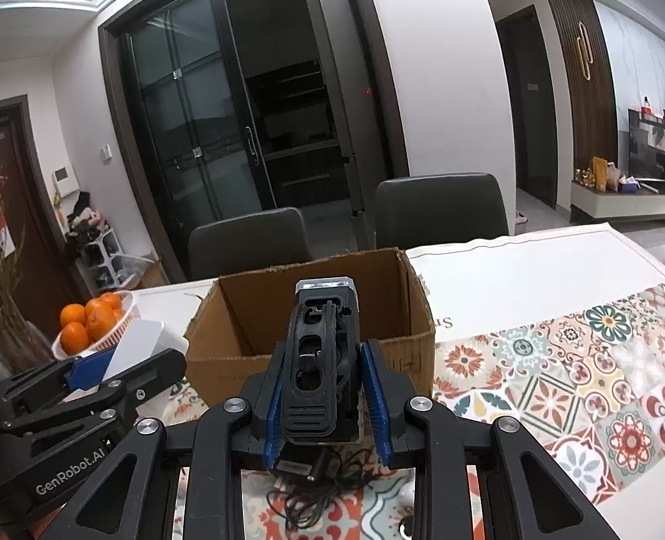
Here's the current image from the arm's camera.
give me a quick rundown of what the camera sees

A gripper is holding a black device in front of an open cardboard box on a dining table with a patterned tile-print runner. A basket of oranges sits to the left, and dark chairs are on the far side of the table. Behind them are a dark-framed glass sliding door and a white wall.

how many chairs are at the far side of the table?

Two chairs

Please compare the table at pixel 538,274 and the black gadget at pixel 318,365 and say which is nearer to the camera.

black gadget

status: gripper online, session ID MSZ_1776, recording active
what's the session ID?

MSZ_1776

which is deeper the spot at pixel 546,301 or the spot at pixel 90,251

spot at pixel 90,251

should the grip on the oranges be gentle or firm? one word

Gentle

